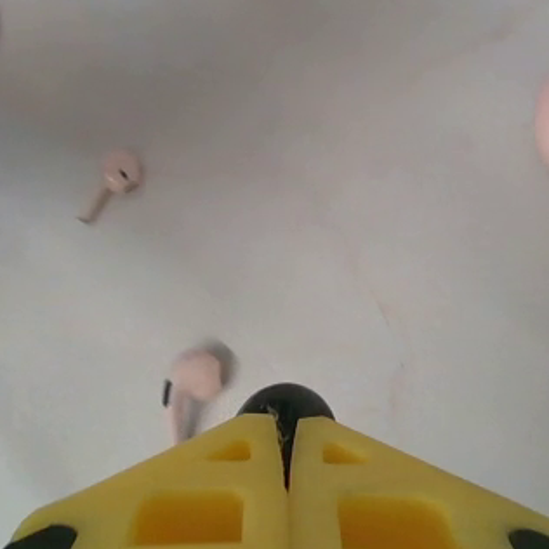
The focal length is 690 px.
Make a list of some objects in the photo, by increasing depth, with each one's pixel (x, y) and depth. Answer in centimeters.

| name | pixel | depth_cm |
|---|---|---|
| pink wireless earbud | [197, 376] | 20.8 |
| pink wireless earbud | [122, 171] | 26.2 |

